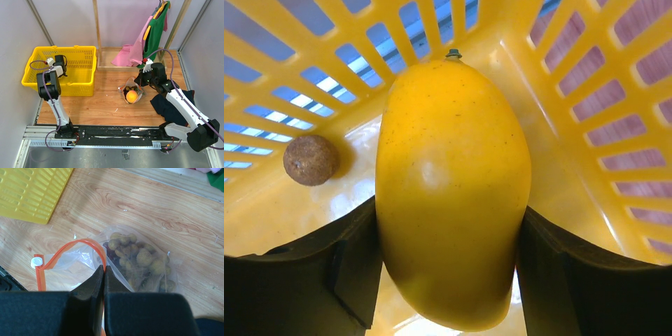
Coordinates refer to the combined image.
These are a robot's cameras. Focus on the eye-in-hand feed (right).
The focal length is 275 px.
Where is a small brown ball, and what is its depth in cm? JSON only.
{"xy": [310, 160], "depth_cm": 13.8}
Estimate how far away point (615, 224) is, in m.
0.147
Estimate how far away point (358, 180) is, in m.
0.161
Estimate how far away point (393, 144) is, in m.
0.100
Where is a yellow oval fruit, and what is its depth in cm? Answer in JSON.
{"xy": [451, 175], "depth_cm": 9.2}
